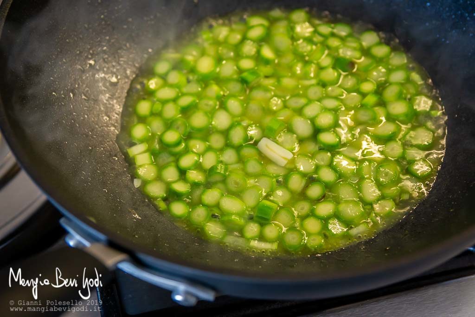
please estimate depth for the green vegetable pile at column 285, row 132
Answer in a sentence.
Its depth is about 13.9 inches.
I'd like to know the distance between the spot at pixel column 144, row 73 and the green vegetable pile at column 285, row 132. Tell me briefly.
3.8 inches
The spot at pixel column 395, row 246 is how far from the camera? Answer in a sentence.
It's about 12.4 inches away.
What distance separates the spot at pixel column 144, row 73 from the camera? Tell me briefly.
Depth: 15.3 inches.
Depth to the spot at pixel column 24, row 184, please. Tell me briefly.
Estimated at 13.2 inches.
